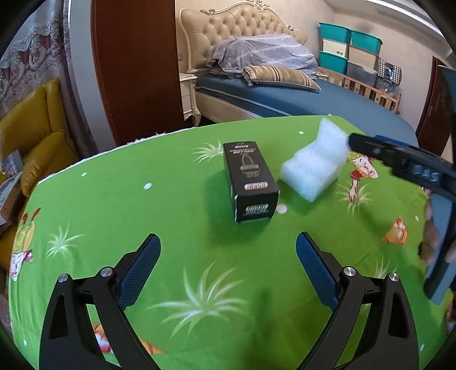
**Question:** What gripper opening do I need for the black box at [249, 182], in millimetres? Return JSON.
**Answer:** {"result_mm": 41}

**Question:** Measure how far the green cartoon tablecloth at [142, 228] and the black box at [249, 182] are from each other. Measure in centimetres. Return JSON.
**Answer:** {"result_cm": 11.8}

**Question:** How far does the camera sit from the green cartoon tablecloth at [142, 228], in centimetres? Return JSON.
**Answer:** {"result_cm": 16.5}

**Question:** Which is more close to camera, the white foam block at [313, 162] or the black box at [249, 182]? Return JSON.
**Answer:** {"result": "black box"}

